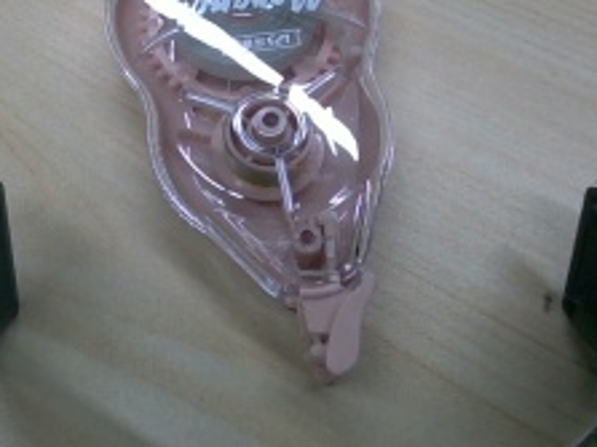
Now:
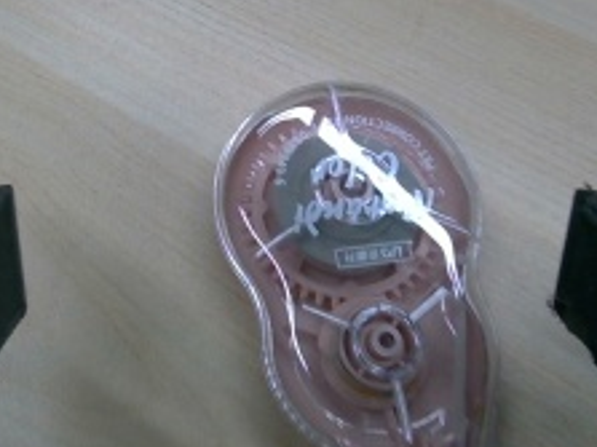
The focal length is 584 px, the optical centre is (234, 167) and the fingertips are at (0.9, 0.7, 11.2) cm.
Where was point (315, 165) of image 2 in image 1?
out of view
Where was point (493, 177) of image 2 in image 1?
out of view
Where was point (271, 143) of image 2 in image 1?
out of view
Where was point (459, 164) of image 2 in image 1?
out of view
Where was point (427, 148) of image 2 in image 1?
out of view
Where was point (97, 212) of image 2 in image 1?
out of view
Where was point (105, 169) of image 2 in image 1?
[5, 6]
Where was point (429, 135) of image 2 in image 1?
out of view
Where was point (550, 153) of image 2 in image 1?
out of view
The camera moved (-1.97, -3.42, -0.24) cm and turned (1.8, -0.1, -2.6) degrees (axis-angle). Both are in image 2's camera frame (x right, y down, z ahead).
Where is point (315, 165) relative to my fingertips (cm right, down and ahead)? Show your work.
Same point in image 1: out of view, so can't triangulate
Estimated depth ≈ 11.9 cm
Right of the camera = (x - centre x) × depth / focal length = (315 - 234) × 11.9 / 584 = 1.7 cm
Down from the camera = (y - centre y) × depth / focal length = (165 - 167) × 11.9 / 584 = 0.0 cm
From the fingertips = (right, down, depth) - fingertips = (1.7, 0.0, 11.9) - (0.9, 0.7, 11.2) = (0.8, -0.7, 0.7) cm
Between the fingers? maybe
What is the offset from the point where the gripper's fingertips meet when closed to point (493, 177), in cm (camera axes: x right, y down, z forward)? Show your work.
Same point in image 1: out of view, so can't triangulate
Estimated depth ≈ 13.1 cm
Right of the camera = (x - centre x) × depth / focal length = (493 - 234) × 13.1 / 584 = 5.8 cm
Down from the camera = (y - centre y) × depth / focal length = (177 - 167) × 13.1 / 584 = 0.2 cm
From the fingertips = (right, down, depth) - fingertips = (5.8, 0.2, 13.1) - (0.9, 0.7, 11.2) = (4.9, -0.5, 1.9) cm
Between the fingers? no
